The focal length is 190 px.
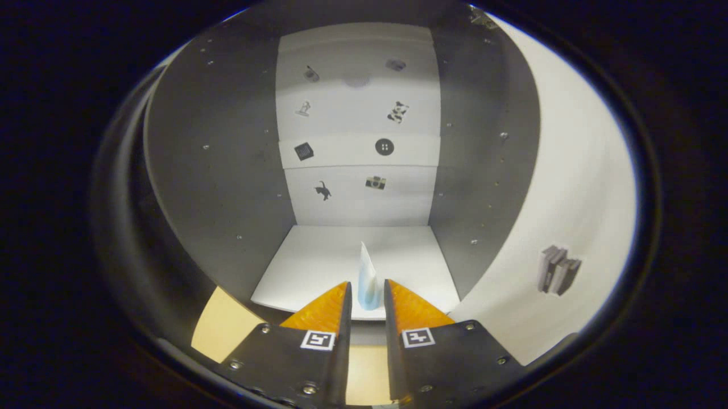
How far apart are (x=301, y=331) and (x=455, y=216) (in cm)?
28.7

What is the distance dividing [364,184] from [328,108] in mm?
210

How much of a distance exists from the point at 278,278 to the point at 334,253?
12.2 centimetres

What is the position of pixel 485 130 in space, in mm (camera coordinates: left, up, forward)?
(-140, 111, 169)

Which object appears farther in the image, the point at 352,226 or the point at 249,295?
the point at 352,226

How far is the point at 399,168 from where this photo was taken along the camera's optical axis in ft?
1.270

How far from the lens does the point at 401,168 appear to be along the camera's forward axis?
1.270 feet

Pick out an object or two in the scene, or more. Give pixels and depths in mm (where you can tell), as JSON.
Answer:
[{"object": "back panel", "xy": [358, 150], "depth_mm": 371}, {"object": "cabinet", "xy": [227, 170], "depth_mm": 211}, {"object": "white floor", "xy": [318, 261], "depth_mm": 330}, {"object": "tan wooden tabletop", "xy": [219, 326]}]

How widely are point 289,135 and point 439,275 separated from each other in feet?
1.441

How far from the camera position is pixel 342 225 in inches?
18.32

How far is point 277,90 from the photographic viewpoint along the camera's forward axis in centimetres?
28.9

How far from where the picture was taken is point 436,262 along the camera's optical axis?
1.052ft

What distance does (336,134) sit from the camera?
35.3 cm

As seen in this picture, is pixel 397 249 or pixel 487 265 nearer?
pixel 487 265

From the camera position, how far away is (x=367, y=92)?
11.96 inches

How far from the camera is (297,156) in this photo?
377 mm

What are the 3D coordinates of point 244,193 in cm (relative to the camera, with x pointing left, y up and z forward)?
(20.4, 3.4, 25.8)

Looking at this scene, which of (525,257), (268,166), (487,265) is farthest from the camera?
(268,166)
